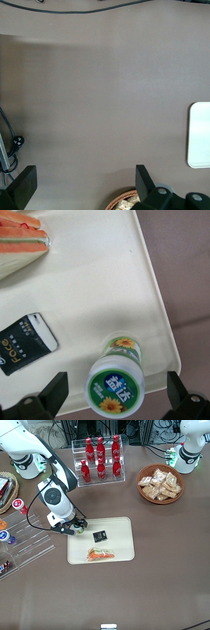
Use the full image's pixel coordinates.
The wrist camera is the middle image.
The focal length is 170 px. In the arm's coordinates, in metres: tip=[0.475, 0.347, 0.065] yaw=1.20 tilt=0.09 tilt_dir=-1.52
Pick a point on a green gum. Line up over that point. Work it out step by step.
Green gum: at (116, 378)
Going straight down, the gripper lands at: (119, 373)
Error right in the image ~ 0.001 m
Error up in the image ~ 0.001 m
Image right, in the arm's axes = (cos(yaw), sin(yaw)) = (cos(1.20), sin(1.20)) = (0.362, 0.932)
Image up, in the arm's axes = (-sin(yaw), cos(yaw)) = (-0.932, 0.362)
Move = error right * image right + error up * image up = 0.001 * (0.362, 0.932) + 0.001 * (-0.932, 0.362) = (-0.001, 0.001) m
Goal = tip + move = (0.475, 0.347) + (-0.001, 0.001) = (0.474, 0.348) m
Length of the move = sqrt((-0.001)**2 + 0.001**2) = 0.001 m
Lined up before moving (within 0.02 m)? 0.001 < 0.02, so yes
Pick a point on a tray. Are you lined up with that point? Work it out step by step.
Tray: at (101, 289)
Going straight down, the gripper lands at: (119, 373)
Error right in the image ~ -0.031 m
Error up in the image ~ 0.077 m
Image right, in the arm's axes = (cos(yaw), sin(yaw)) = (cos(1.20), sin(1.20)) = (0.362, 0.932)
Image up, in the arm's axes = (-sin(yaw), cos(yaw)) = (-0.932, 0.362)
Move = error right * image right + error up * image up = -0.031 * (0.362, 0.932) + 0.077 * (-0.932, 0.362) = (-0.083, -0.001) m
Goal = tip + move = (0.475, 0.347) + (-0.083, -0.001) = (0.392, 0.346) m
Length of the move = sqrt((-0.083)**2 + (-0.001)**2) = 0.083 m
Lined up (within 0.02 m)? 0.083 >= 0.02, so no
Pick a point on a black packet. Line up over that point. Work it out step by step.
Black packet: at (20, 349)
Going straight down, the gripper lands at: (119, 373)
Error right in the image ~ -0.127 m
Error up in the image ~ 0.006 m
Image right, in the arm's axes = (cos(yaw), sin(yaw)) = (cos(1.20), sin(1.20)) = (0.362, 0.932)
Image up, in the arm's axes = (-sin(yaw), cos(yaw)) = (-0.932, 0.362)
Move = error right * image right + error up * image up = -0.127 * (0.362, 0.932) + 0.006 * (-0.932, 0.362) = (-0.052, -0.116) m
Goal = tip + move = (0.475, 0.347) + (-0.052, -0.116) = (0.423, 0.231) m
Length of the move = sqrt((-0.052)**2 + (-0.116)**2) = 0.127 m
Lined up before moving (within 0.02 m)? 0.127 >= 0.02, so no
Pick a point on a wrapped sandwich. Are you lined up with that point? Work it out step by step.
Wrapped sandwich: at (14, 243)
Going straight down, the gripper lands at: (119, 373)
Error right in the image ~ -0.106 m
Error up in the image ~ 0.125 m
Image right, in the arm's axes = (cos(yaw), sin(yaw)) = (cos(1.20), sin(1.20)) = (0.362, 0.932)
Image up, in the arm's axes = (-sin(yaw), cos(yaw)) = (-0.932, 0.362)
Move = error right * image right + error up * image up = -0.106 * (0.362, 0.932) + 0.125 * (-0.932, 0.362) = (-0.155, -0.054) m
Goal = tip + move = (0.475, 0.347) + (-0.155, -0.054) = (0.320, 0.293) m
Length of the move = sqrt((-0.155)**2 + (-0.054)**2) = 0.164 m
Lined up (within 0.02 m)? 0.164 >= 0.02, so no
